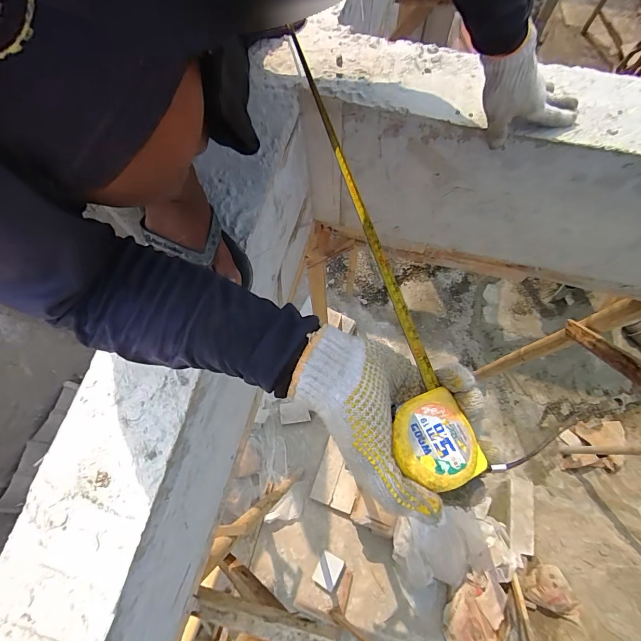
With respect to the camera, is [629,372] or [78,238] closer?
[78,238]

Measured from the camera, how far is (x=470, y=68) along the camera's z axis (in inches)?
24.03

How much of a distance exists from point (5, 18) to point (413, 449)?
28.7cm

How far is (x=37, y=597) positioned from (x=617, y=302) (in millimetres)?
1352

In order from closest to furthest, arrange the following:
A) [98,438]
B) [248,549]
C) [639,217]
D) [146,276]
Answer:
[146,276], [98,438], [639,217], [248,549]

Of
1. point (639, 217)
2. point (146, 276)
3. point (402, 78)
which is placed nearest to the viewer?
point (146, 276)

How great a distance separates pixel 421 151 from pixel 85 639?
0.78 m

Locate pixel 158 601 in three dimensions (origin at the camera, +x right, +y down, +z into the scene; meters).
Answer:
(-0.230, 0.398, 0.528)

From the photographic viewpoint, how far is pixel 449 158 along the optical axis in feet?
2.05

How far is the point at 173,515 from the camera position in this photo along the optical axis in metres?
0.51

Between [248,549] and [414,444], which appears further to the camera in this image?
[248,549]

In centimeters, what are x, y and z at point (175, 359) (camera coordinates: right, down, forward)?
(-11.5, 3.1, 29.6)

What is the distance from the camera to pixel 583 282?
0.89 metres

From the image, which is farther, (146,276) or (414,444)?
(146,276)

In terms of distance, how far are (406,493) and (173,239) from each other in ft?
1.32

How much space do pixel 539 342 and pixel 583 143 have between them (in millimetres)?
1182

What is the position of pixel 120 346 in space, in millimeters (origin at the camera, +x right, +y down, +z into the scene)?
(-151, 20, 283)

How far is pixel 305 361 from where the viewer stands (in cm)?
27.3

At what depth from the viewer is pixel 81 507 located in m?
0.43

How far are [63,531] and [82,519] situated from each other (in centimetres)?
2.3

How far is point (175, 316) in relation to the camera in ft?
0.90

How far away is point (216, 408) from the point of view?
57.3 cm

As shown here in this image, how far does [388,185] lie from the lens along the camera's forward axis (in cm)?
75.3
